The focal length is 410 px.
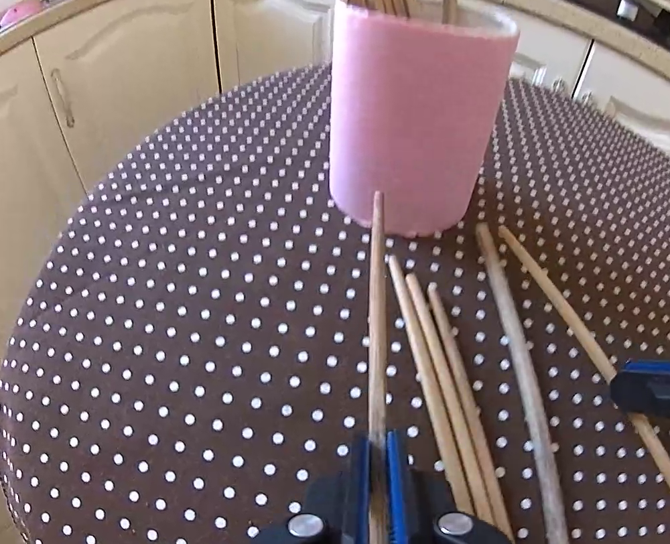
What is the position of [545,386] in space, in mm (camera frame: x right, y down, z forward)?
(90, 47, 155)

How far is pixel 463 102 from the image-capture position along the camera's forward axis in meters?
0.156

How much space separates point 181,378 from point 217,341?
0.90 inches

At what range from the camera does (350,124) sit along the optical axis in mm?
181

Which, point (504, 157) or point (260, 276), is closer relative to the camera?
point (260, 276)

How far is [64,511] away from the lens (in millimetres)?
116

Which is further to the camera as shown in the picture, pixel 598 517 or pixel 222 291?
pixel 222 291

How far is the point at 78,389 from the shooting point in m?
0.151

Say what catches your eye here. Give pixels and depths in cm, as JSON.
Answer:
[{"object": "dotted tablecloth", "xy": [169, 327], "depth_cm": 17.2}, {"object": "pink holder", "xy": [417, 118], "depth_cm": 16.2}]

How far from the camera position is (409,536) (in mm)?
69

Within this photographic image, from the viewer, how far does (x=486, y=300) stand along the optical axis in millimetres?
184

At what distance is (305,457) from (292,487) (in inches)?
0.48

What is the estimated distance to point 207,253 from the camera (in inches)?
7.92

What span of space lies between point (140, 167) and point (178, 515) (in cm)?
22.0

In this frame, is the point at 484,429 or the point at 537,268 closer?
the point at 484,429

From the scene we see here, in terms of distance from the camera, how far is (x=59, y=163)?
0.715m

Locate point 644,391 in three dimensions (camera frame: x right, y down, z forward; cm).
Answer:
(12.9, 4.5, 13.2)

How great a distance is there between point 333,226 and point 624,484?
186 mm
